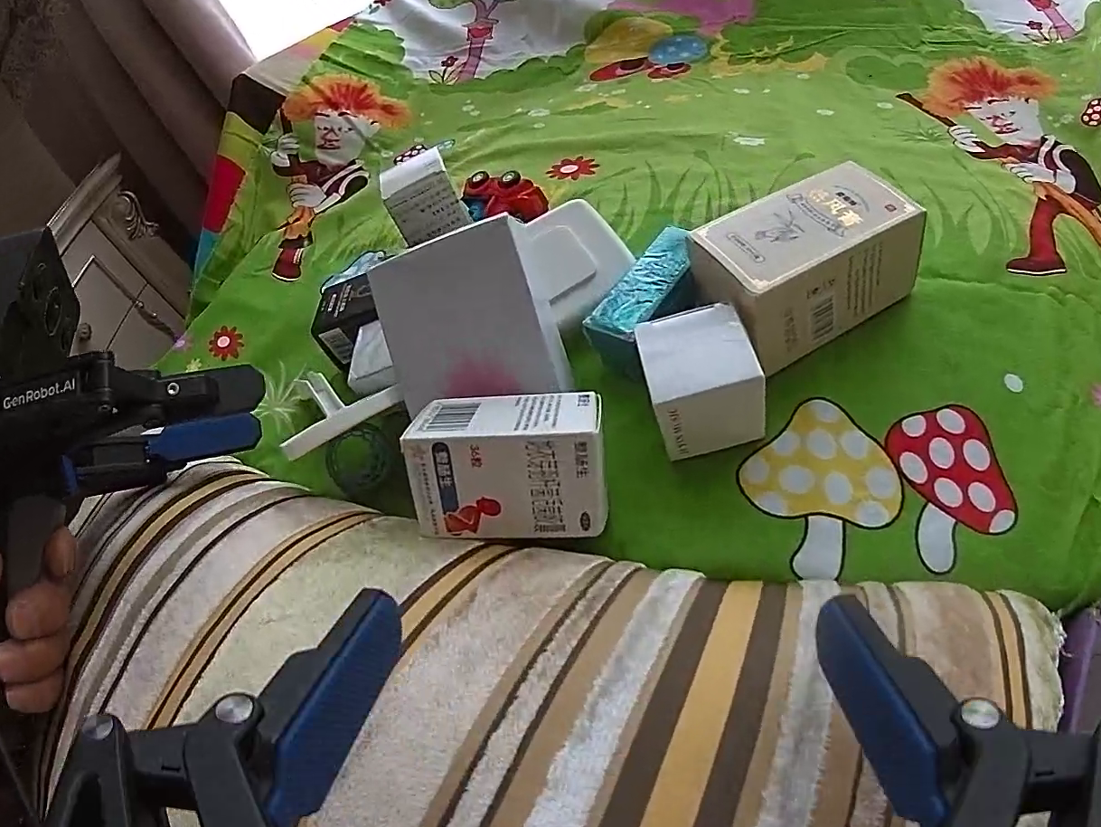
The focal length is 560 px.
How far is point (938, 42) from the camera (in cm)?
32.8
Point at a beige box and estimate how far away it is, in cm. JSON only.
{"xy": [820, 256], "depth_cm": 19.5}
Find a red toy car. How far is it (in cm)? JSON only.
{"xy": [503, 193], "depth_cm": 31.3}
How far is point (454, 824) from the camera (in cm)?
9.6
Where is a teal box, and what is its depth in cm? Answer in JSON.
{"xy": [639, 292], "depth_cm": 23.5}
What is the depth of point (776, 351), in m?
0.221
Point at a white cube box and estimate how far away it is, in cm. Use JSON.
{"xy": [702, 383], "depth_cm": 19.0}
